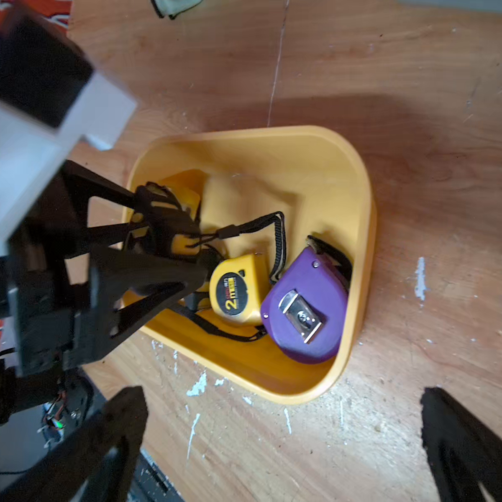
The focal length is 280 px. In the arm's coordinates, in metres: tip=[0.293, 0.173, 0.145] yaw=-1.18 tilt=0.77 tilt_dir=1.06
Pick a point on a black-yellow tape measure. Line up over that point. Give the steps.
Black-yellow tape measure: at (161, 209)
Going straight down, the gripper lands at: (381, 337)
Error right in the picture ≈ -0.131 m
Error up in the picture ≈ 0.085 m
Picture right, in the arm's axes = (cos(yaw), sin(yaw)) = (cos(-1.18), sin(-1.18)) = (0.381, -0.925)
Picture up, in the arm's axes = (-sin(yaw), cos(yaw)) = (0.925, 0.381)
Move = error right * picture right + error up * picture up = -0.131 * (0.381, -0.925) + 0.085 * (0.925, 0.381) = (0.029, 0.154) m
Target = tip + move = (0.293, 0.173) + (0.029, 0.154) = (0.322, 0.327) m
Distance to move = sqrt(0.029^2 + 0.154^2) = 0.157 m
Already lined up (within 0.02 m)? 0.157 >= 0.02, so no
